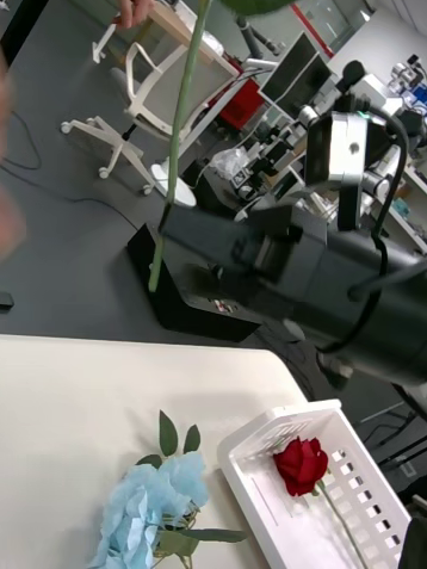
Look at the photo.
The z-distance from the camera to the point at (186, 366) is 0.79 metres.
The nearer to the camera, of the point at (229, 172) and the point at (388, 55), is the point at (229, 172).
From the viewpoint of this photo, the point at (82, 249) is 2.30 metres away.
